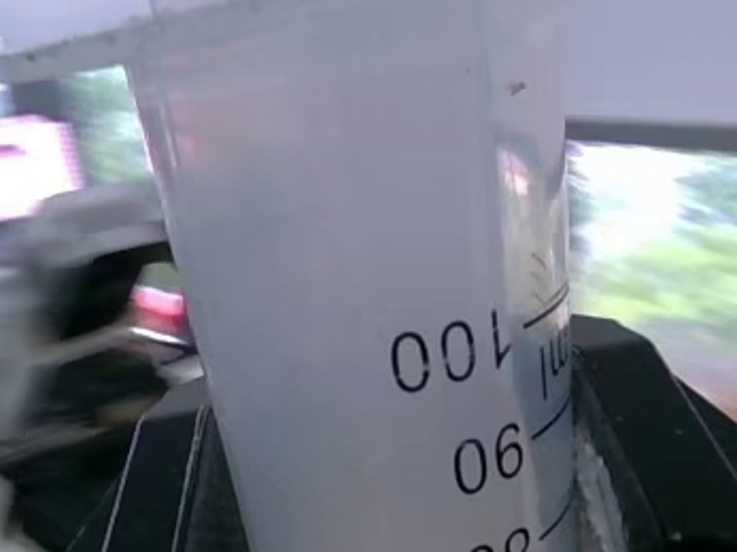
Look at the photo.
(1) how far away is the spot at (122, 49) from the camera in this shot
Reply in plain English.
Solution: 6.8 centimeters or so.
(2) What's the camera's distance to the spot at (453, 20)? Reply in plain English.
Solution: Maybe 6.7 centimeters.
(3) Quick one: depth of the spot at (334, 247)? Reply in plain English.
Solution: Around 7.0 centimeters.
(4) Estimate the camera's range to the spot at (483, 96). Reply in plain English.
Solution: 6.9 centimeters, roughly.
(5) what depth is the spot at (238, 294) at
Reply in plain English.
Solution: That's 7.3 centimeters.
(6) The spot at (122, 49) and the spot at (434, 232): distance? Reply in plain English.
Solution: I get 2.9 centimeters.
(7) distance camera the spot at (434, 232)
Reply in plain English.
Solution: Close to 7.0 centimeters.
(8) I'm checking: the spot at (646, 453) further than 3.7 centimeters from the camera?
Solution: Yes
